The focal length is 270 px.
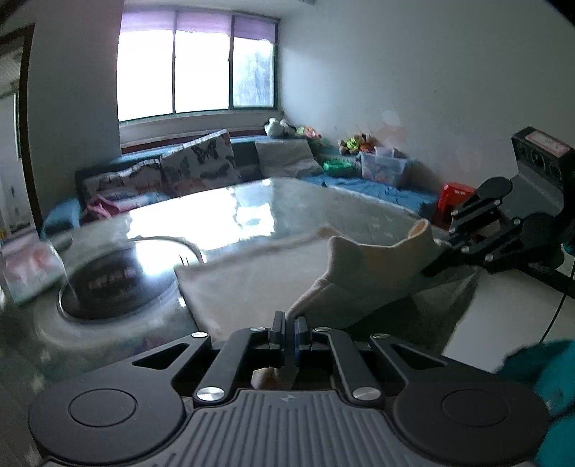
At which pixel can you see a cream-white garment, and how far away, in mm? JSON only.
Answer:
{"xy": [252, 284], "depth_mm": 308}

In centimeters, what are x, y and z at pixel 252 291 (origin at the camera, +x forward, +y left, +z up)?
(29.7, 4.0, -4.4)

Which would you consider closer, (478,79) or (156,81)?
(478,79)

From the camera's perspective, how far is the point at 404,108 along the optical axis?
1897 millimetres

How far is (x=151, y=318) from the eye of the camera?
0.28m

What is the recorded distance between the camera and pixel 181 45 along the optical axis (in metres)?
2.03

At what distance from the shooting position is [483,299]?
1.35 metres

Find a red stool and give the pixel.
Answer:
[455, 200]

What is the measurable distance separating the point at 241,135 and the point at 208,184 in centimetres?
97.0

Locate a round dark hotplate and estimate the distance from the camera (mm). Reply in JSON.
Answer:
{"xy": [115, 284], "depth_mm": 339}

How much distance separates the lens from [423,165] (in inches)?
77.70

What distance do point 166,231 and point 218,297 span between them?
288 mm

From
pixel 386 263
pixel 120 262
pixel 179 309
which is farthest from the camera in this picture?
pixel 120 262

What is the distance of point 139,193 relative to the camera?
161.9 centimetres

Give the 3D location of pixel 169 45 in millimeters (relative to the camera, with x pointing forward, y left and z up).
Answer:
(1957, 1253, 2186)

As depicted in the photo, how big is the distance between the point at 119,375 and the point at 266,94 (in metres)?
3.54

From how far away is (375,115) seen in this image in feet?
7.04

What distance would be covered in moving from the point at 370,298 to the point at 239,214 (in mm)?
431

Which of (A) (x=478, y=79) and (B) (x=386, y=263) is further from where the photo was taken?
(A) (x=478, y=79)

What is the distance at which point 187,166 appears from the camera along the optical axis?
1.82 meters

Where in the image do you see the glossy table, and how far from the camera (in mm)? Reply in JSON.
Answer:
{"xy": [230, 204], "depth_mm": 645}
